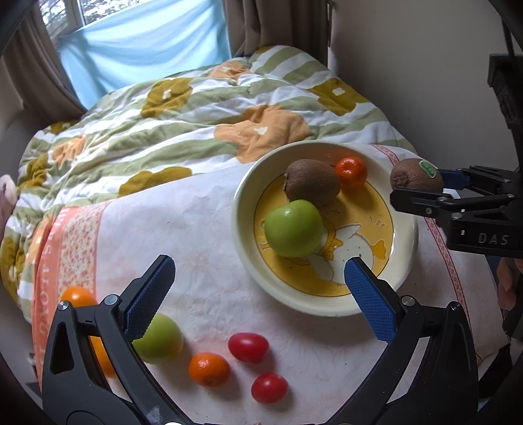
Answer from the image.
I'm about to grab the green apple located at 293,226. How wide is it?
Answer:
0.05 meters
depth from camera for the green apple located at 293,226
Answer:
0.16 meters
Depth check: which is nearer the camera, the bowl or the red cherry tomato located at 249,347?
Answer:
the red cherry tomato
